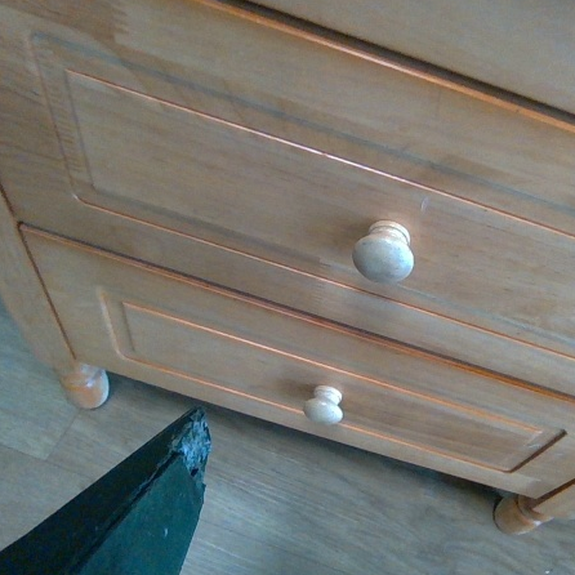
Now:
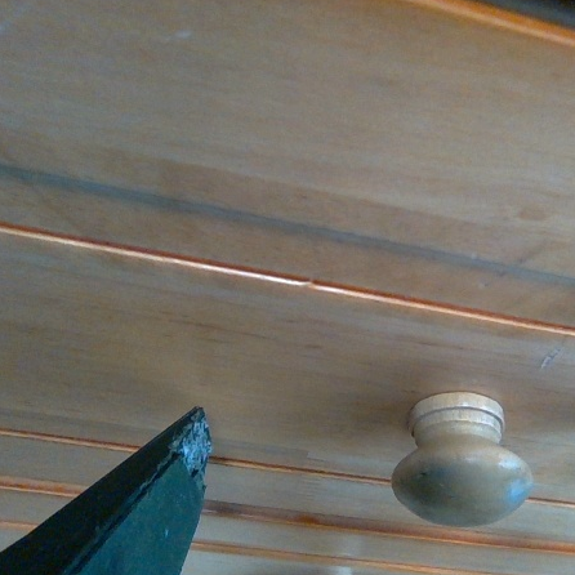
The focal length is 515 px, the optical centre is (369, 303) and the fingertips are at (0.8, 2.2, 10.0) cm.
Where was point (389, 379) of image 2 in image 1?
[357, 209]
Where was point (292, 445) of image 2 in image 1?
[313, 251]
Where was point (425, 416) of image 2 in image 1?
[372, 230]
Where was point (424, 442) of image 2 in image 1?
[368, 236]
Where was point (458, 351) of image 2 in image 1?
[385, 195]
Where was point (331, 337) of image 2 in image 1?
[333, 182]
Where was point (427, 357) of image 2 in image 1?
[372, 197]
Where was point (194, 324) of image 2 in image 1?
[279, 169]
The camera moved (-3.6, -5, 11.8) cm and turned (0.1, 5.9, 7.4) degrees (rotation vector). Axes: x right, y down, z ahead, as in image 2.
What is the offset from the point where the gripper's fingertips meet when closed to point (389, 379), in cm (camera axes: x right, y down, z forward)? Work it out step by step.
In image 1: (357, 209)
Lens distortion: small
Corrected for the turn = (357, 209) rotated by (-0.1, -5.9, -7.4) degrees = (292, 215)
Shift in y = 215 − 379 = -164 px
Pixels from centre = 215 − 303 = -88 px
Depth = (focal length × move down − pixels from centre × move ahead) / shift = (515 × (-5) − (-88) × 11.8) / (-164) = (-2575 − (-1038.4)) / (-164) = -1536.6 / (-164) = 9.4 cm
Right of the camera = (x − centre x) × depth / focal length = (389 − 369) × 9.4 / 515 = 0.4 cm
Down from the camera = (y − centre y) × depth / focal length = (379 − 303) × 9.4 / 515 = 1.4 cm
Offset = (right, down, depth) − fingertips = (0.4, 1.4, 9.4) − (0.8, 2.2, 10.0) = (-0.4, -0.8, -0.6) cm
Between the fingers? maybe
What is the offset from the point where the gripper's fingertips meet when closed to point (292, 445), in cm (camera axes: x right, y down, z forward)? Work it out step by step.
In image 1: (313, 251)
Lens distortion: small
Corrected for the turn = (313, 251) rotated by (-0.1, -5.9, -7.4) degrees = (252, 262)
Shift in y = 262 − 445 = -183 px
Pixels from centre = 262 − 303 = -41 px
Depth = (focal length × move down − pixels from centre × move ahead) / shift = (515 × (-5) − (-41) × 11.8) / (-183) = (-2575 − (-483.8)) / (-183) = -2091.2 / (-183) = 11.4 cm
Right of the camera = (x − centre x) × depth / focal length = (292 − 369) × 11.4 / 515 = -1.7 cm
Down from the camera = (y − centre y) × depth / focal length = (445 − 303) × 11.4 / 515 = 3.1 cm
Offset = (right, down, depth) − fingertips = (-1.7, 3.1, 11.4) − (0.8, 2.2, 10.0) = (-2.5, 0.9, 1.4) cm
Between the fingers? maybe
